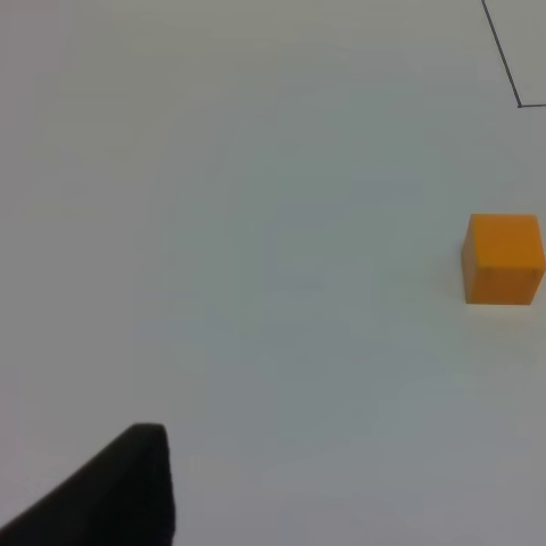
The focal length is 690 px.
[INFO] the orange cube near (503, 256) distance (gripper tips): 10.2 in
